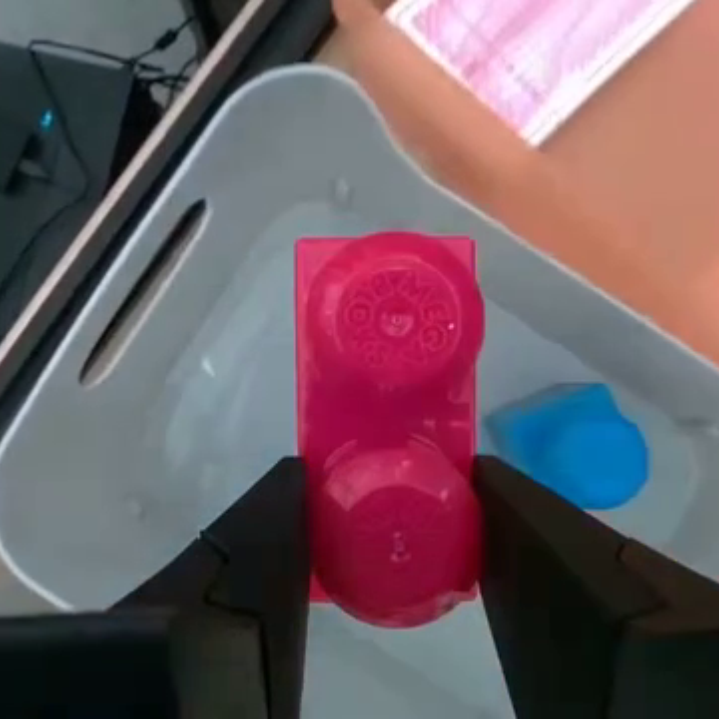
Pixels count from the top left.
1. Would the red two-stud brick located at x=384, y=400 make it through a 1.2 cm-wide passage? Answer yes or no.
no
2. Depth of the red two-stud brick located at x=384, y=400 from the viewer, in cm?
The red two-stud brick located at x=384, y=400 sits about 10.1 cm away.
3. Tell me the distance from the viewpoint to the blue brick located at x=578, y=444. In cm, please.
17.0 cm.
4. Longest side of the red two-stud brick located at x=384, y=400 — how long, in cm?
It comes to about 5.7 cm.
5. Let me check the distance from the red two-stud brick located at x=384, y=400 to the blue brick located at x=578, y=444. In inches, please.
3.6 in
